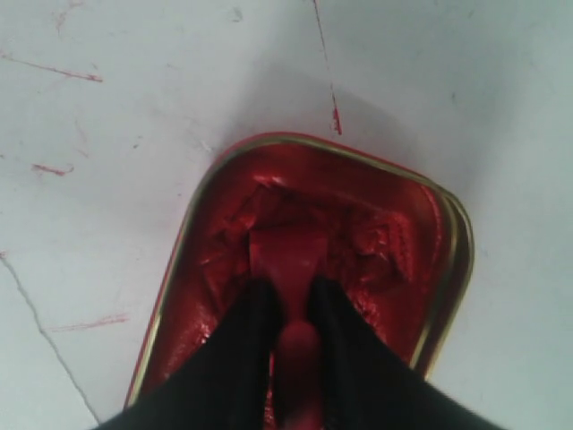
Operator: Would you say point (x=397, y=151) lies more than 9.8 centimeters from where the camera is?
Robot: Yes
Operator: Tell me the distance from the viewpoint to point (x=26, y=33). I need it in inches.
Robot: It's roughly 4.5 inches from the lens.
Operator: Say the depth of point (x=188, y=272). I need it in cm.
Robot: I'd estimate 12.9 centimeters.
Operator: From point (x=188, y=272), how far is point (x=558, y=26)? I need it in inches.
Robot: They're about 5.3 inches apart.
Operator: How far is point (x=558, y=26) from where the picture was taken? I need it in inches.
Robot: It's roughly 5.4 inches from the lens.
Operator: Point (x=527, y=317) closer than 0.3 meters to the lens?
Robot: Yes
